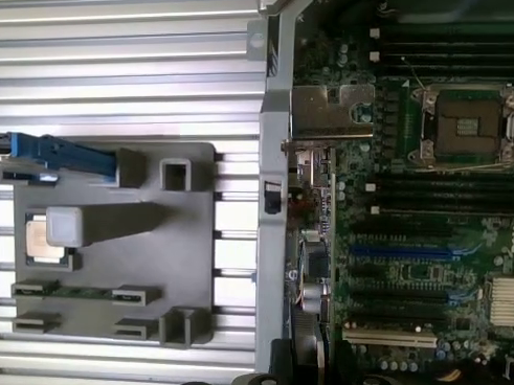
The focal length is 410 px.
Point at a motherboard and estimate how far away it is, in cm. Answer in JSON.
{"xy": [459, 139], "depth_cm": 36.9}
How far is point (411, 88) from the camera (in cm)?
37.2
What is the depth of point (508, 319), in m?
0.373
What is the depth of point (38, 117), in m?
0.438
